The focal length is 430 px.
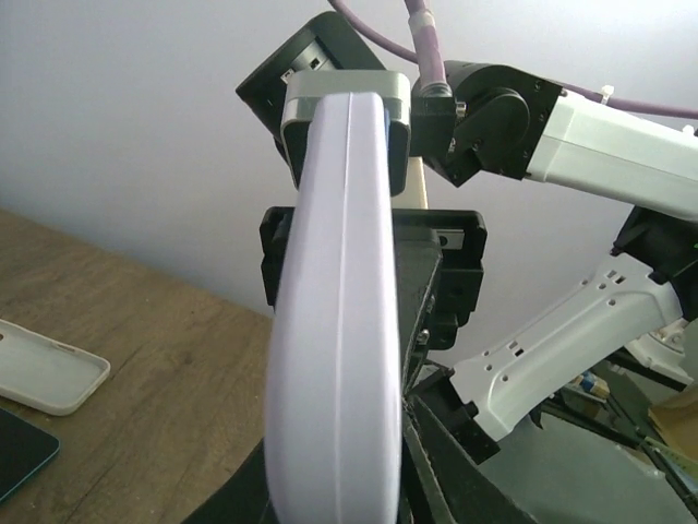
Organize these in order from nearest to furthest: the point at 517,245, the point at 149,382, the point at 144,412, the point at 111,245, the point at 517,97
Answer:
the point at 517,97, the point at 144,412, the point at 149,382, the point at 517,245, the point at 111,245

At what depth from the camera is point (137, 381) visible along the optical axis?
0.456 m

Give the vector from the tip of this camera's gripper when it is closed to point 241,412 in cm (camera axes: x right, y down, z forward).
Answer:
(-12.7, 13.0, 38.4)

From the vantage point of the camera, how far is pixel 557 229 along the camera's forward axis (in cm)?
64.7

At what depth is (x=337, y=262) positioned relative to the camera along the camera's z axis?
0.065 meters

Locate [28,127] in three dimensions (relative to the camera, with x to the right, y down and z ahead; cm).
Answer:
(-50.1, -21.4, 65.1)

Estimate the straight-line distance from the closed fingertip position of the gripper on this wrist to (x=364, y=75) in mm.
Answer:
108

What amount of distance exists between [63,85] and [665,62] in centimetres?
84.5

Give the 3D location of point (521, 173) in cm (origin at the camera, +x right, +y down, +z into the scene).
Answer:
(10.4, -5.7, 26.3)

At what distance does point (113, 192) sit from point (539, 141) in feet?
2.132

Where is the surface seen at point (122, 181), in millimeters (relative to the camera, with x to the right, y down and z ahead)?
(-364, -132, 669)

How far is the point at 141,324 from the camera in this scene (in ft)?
1.760

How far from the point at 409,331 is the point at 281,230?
0.234 feet

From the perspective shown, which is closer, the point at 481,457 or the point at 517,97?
the point at 517,97

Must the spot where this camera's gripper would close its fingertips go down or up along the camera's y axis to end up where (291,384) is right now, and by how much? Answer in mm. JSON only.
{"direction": "up", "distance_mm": 20}

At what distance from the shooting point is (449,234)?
190 mm

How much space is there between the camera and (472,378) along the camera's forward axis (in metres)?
0.389

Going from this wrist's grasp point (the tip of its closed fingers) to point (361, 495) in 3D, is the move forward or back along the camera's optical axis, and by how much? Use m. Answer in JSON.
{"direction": "back", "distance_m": 0.046}

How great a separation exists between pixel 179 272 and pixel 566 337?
59.1 centimetres

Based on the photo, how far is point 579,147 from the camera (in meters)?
0.269

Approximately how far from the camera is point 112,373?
0.451m

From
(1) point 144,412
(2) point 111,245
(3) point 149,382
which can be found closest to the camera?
(1) point 144,412

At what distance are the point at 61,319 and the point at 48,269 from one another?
0.111m

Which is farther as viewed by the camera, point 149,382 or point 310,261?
point 149,382

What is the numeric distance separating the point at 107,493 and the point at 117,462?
30 mm

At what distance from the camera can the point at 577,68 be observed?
0.568 m

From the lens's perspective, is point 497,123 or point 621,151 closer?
point 497,123
